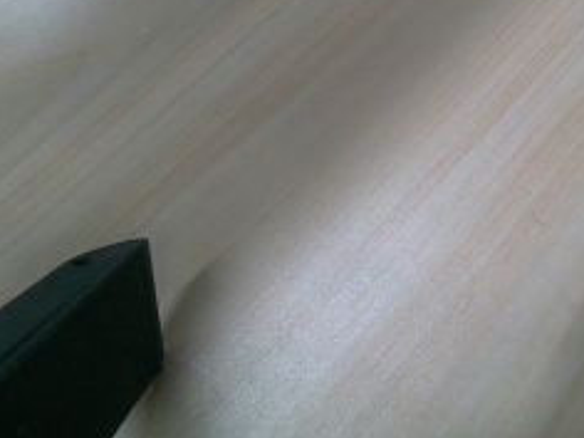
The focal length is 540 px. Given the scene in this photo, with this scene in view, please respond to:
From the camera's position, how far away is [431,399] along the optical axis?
0.097 metres

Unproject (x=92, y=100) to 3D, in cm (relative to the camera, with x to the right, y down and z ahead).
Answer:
(-4.7, -2.8, 13.5)

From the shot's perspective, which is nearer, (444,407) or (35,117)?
(444,407)

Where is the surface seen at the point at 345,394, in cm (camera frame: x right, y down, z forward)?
(1.0, 3.3, 10.0)

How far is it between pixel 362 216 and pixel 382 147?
1.7cm

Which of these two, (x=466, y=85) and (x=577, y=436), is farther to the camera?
(x=466, y=85)

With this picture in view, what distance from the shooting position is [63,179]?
0.128 meters

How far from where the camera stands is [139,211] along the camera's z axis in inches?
4.83

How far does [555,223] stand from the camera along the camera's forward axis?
110 millimetres

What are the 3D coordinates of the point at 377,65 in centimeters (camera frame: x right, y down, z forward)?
(2.1, -3.8, 13.0)

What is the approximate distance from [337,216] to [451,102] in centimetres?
3.9

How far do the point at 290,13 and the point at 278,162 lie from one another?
1.76 inches

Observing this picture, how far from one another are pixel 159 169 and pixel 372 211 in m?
0.049

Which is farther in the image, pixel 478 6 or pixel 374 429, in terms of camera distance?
pixel 478 6

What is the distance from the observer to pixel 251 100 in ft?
0.425

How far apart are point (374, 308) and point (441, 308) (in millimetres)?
13

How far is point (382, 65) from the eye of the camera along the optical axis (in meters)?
0.130

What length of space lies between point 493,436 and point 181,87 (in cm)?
10.3

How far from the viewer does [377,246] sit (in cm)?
11.3

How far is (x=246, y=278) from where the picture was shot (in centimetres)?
11.3

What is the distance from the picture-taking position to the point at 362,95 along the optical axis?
12.7cm
